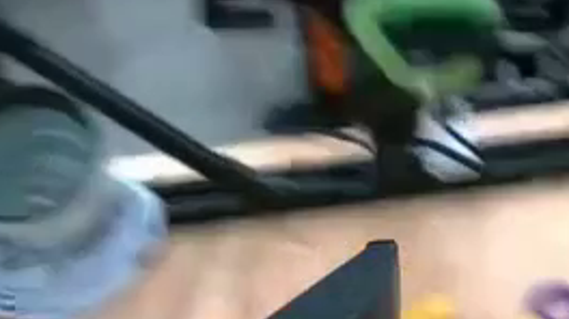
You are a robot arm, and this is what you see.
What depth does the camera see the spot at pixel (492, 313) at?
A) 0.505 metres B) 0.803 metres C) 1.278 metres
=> A)
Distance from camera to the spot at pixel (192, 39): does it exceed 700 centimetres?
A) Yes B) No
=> B)
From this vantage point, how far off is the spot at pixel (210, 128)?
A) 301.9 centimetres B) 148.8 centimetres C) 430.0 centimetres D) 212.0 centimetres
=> A)
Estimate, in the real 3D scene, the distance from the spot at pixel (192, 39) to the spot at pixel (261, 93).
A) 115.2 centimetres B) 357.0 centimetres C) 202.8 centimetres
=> A)
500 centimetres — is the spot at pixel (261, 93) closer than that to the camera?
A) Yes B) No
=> A)
